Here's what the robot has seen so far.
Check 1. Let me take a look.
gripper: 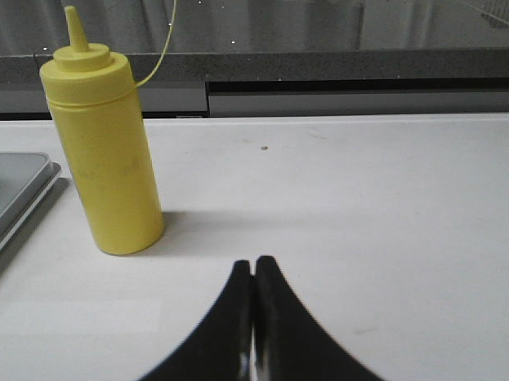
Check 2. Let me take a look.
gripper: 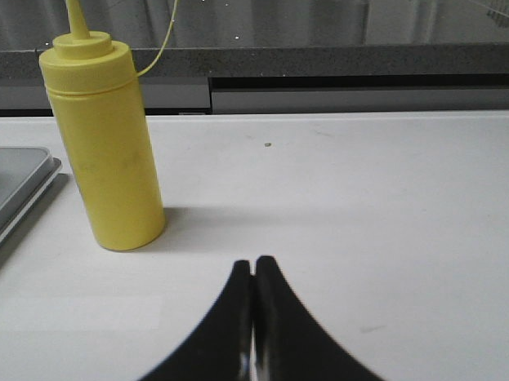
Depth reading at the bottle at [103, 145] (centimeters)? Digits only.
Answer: 29
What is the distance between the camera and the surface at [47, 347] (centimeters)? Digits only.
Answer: 28
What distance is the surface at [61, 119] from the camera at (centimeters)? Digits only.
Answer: 28
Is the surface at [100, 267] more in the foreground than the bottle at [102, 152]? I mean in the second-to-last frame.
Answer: no
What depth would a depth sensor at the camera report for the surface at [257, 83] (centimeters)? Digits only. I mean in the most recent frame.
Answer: 57
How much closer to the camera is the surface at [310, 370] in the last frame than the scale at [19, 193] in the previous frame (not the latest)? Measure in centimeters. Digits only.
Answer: 31
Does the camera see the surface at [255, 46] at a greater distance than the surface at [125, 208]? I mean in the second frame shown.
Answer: yes
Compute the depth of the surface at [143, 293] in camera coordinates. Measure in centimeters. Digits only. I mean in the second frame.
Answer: 31
